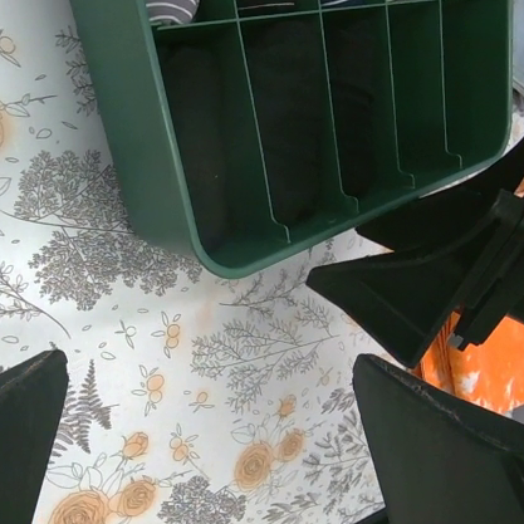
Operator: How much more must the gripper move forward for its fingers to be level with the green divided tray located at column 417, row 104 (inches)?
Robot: 10.4 inches
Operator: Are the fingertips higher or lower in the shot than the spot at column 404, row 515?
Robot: higher
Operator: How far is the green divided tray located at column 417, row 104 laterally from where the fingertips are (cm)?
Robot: 15.0 centimetres right
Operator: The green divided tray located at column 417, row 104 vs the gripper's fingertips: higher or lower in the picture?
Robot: higher
